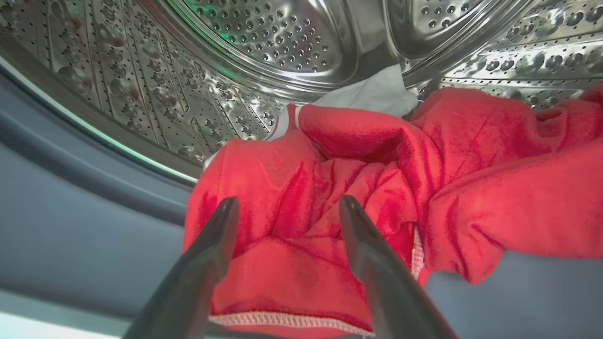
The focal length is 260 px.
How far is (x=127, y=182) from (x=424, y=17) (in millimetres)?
368

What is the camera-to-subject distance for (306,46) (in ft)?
1.229

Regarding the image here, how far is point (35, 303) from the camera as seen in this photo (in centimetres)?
9.2

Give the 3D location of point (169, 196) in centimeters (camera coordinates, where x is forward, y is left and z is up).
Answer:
(16.3, 8.6, -1.8)

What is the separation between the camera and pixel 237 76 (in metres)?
0.390

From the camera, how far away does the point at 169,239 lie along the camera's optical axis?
0.144 metres

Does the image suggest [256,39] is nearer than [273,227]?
No

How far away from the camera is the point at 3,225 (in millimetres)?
97

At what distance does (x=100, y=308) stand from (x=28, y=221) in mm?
52

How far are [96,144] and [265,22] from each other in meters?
0.286

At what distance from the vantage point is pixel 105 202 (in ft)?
0.442

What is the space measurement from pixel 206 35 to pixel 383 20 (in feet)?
0.804

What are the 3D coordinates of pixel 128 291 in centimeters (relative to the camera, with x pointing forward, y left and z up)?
(11.3, 8.2, -5.8)

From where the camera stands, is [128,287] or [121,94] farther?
[121,94]

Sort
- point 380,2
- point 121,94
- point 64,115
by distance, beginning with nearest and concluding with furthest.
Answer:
point 64,115 < point 121,94 < point 380,2

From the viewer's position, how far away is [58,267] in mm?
103

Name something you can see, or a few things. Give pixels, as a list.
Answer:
- grey rubber ring (55,215)
- white cloth (372,90)

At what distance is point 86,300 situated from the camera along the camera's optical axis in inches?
4.04
